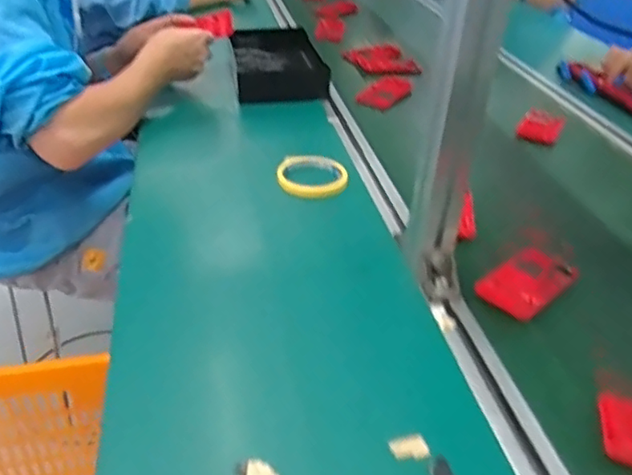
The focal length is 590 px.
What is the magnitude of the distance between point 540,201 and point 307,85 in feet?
1.384

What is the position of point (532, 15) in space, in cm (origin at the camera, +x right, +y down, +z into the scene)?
(65.8, -67.5, 179.4)

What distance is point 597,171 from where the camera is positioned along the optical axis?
0.881 m

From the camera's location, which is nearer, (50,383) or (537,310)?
(537,310)

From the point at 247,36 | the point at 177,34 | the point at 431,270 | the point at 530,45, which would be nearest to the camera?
the point at 431,270

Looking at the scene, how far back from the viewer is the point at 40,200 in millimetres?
916

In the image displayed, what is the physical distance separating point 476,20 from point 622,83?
74.8 cm

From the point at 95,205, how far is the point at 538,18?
1.457 meters

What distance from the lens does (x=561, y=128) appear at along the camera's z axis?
0.953 meters

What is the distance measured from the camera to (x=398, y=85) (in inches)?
40.37

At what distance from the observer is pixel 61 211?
0.948 meters

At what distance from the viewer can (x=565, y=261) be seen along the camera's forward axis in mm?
635

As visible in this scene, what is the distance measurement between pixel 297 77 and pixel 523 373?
0.631 metres

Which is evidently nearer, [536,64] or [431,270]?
[431,270]

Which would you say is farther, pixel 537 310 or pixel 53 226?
pixel 53 226

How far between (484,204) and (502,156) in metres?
0.177

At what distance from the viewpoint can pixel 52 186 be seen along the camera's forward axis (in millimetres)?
913

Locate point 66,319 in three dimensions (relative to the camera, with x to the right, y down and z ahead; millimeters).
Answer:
(-584, 193, 1382)

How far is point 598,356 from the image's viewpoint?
0.530m

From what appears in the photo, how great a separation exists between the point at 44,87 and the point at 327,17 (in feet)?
2.734

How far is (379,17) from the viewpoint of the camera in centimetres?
148.7

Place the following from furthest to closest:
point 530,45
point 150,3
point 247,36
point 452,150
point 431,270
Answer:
point 530,45
point 150,3
point 247,36
point 431,270
point 452,150

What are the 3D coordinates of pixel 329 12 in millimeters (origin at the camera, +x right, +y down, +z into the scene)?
(33, -553, 1448)
